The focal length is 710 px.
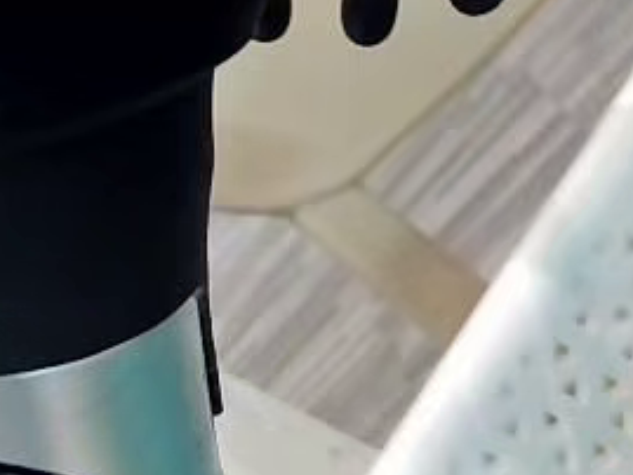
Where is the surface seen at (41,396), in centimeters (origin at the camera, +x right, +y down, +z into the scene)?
(-2.5, 1.4, 6.5)

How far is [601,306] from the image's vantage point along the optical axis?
0.18 meters

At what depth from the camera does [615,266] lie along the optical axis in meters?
0.18

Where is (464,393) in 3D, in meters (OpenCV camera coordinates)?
(0.034, 0.035, 0.168)

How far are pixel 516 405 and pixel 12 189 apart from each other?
145mm

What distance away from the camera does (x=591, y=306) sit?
179mm

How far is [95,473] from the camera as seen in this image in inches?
2.76

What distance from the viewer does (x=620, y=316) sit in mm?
183

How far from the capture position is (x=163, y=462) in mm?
73

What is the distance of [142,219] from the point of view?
0.06 meters

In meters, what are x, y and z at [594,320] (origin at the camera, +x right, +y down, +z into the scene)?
(0.067, 0.020, 0.180)

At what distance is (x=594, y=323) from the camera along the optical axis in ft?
0.59

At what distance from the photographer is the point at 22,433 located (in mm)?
67

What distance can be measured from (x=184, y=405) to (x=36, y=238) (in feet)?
0.09
